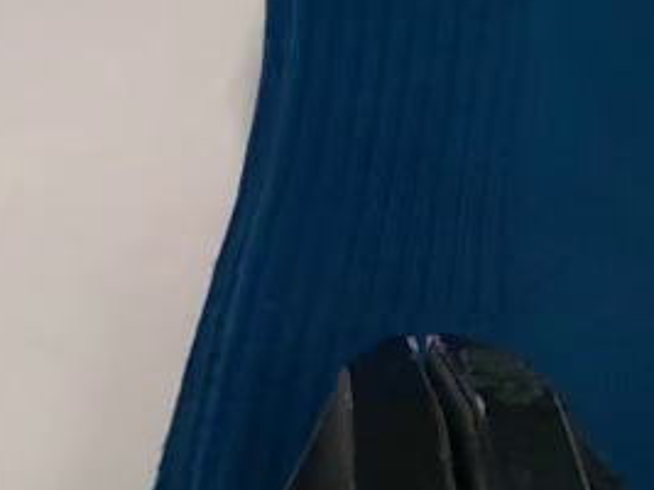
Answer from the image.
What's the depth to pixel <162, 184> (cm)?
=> Roughly 16.2 centimeters from the viewpoint.
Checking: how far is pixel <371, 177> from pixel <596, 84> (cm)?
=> It comes to 4.1 centimeters.
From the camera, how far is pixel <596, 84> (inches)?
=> Its depth is about 5.4 inches.
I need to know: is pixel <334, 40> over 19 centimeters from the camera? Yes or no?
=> No.
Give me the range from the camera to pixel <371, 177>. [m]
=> Somewhere near 0.119 meters.
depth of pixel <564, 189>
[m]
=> Close to 0.125 meters.
